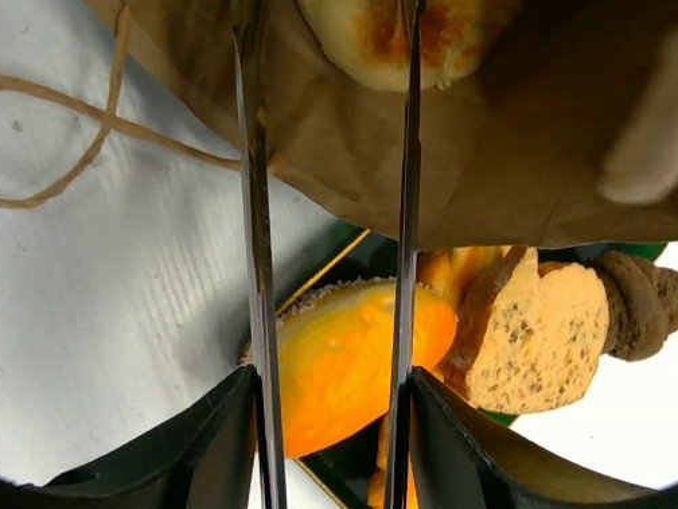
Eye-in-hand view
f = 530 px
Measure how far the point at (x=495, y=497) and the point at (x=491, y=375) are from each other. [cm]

~20.2 cm

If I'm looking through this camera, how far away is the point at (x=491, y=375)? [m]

~0.260 m

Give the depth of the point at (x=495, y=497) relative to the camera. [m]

~0.067 m

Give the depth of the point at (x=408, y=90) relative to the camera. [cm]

~21.1 cm

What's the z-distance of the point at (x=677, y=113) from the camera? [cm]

~13.1 cm

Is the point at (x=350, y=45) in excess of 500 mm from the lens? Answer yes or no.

No

